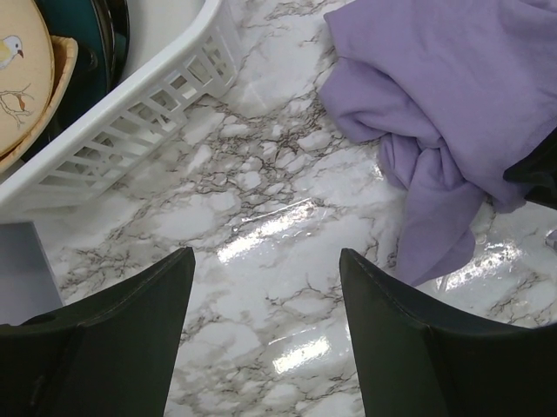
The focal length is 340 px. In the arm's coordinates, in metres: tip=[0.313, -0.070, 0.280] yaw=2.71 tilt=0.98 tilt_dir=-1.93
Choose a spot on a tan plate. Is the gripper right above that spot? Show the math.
Tan plate: at (64, 47)
Where the gripper would land: (301, 251)
Gap right in the image ≈ -0.208 m
Gap up in the image ≈ 0.189 m
Image right, in the arm's axes = (cos(yaw), sin(yaw)) = (cos(2.71), sin(2.71)) = (-0.908, 0.418)
Image up, in the arm's axes = (-sin(yaw), cos(yaw)) = (-0.418, -0.908)
Move = gap right × image right + gap up × image up = -0.208 × (-0.908, 0.418) + 0.189 × (-0.418, -0.908) = (0.110, -0.259) m
New position = tip + move = (0.313, -0.070) + (0.110, -0.259) = (0.423, -0.329) m
Distance to move = √(0.110² + (-0.259)²) = 0.281 m
Lined up (within 0.02 m)? 0.281 ≥ 0.02, so no
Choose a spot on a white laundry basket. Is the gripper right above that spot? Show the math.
White laundry basket: at (140, 115)
Where the gripper would land: (301, 251)
Gap right in the image ≈ -0.150 m
Gap up in the image ≈ 0.134 m
Image right, in the arm's axes = (cos(yaw), sin(yaw)) = (cos(2.71), sin(2.71)) = (-0.908, 0.418)
Image up, in the arm's axes = (-sin(yaw), cos(yaw)) = (-0.418, -0.908)
Move = gap right × image right + gap up × image up = -0.150 × (-0.908, 0.418) + 0.134 × (-0.418, -0.908) = (0.080, -0.184) m
New position = tip + move = (0.313, -0.070) + (0.080, -0.184) = (0.393, -0.254) m
Distance to move = √(0.080² + (-0.184)²) = 0.201 m
Lined up (within 0.02 m)? 0.201 ≥ 0.02, so no
